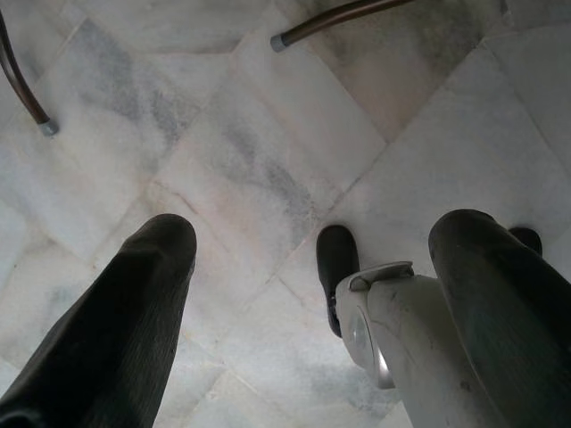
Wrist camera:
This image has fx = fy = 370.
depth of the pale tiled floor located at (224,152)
0.620 meters
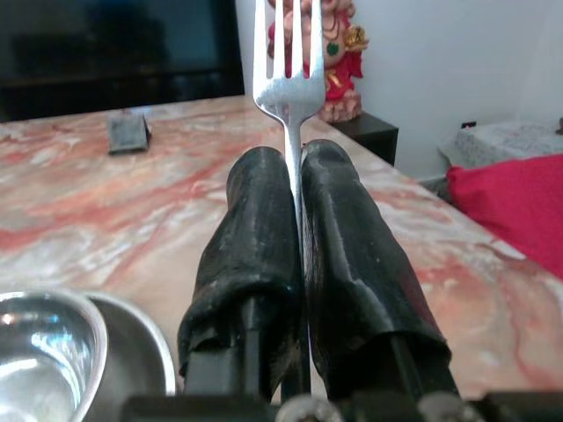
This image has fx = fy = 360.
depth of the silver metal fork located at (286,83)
0.108 meters
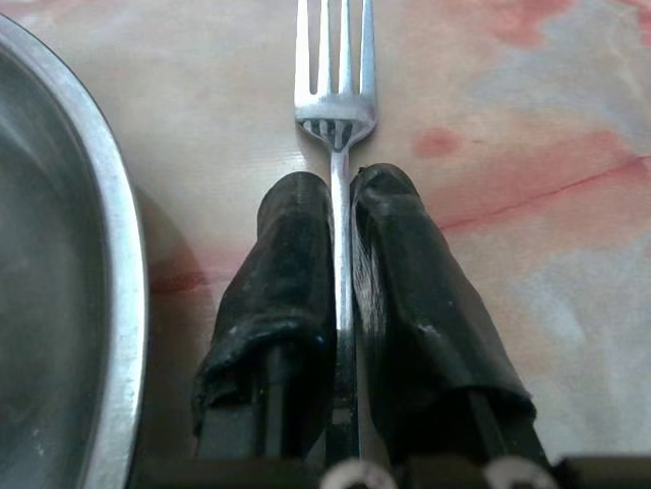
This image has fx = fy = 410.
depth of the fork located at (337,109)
0.115 meters
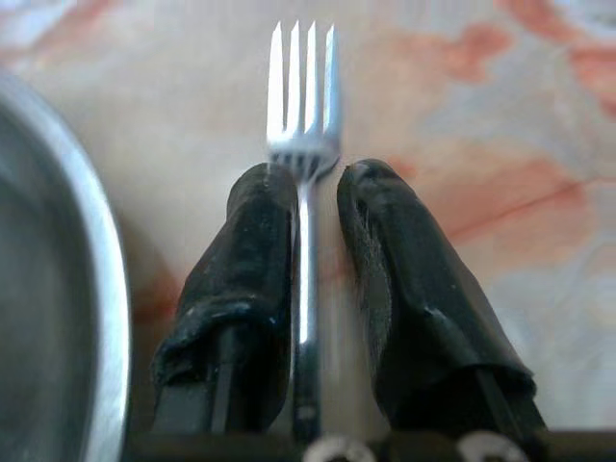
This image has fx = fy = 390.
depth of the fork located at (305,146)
0.121 meters
